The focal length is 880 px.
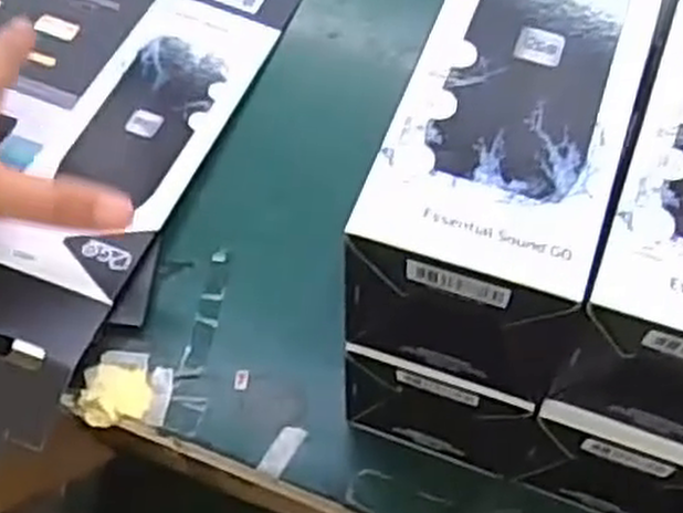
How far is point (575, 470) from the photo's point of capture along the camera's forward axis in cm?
36.5

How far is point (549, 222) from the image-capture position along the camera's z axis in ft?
0.876

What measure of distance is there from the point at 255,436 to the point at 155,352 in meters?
0.064

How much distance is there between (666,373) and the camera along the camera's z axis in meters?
0.281

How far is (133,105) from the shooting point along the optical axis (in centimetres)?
48.0

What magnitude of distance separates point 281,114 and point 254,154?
30 mm

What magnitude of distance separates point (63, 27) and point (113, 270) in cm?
16.5

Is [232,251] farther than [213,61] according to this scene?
No

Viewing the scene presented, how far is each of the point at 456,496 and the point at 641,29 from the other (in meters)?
0.200

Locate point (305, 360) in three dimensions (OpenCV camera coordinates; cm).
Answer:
(-1.6, 4.9, 40.7)

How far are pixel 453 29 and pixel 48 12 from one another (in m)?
0.287

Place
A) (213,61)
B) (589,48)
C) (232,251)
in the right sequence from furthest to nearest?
(213,61), (232,251), (589,48)

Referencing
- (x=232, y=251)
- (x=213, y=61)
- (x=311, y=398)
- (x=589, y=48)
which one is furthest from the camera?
(x=213, y=61)

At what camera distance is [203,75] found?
0.497 metres

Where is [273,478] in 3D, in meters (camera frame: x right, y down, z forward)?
(-0.029, 0.096, 0.377)

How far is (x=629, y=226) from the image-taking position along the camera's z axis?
0.877 feet

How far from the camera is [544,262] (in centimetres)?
25.9

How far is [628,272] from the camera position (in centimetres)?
25.9

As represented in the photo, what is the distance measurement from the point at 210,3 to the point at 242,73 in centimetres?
5.7

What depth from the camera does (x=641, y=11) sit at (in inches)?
12.52

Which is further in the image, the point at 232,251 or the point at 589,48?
the point at 232,251

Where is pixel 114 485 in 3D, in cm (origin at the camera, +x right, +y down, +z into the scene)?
(-26.1, 26.6, 101.2)

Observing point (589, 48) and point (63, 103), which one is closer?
point (589, 48)
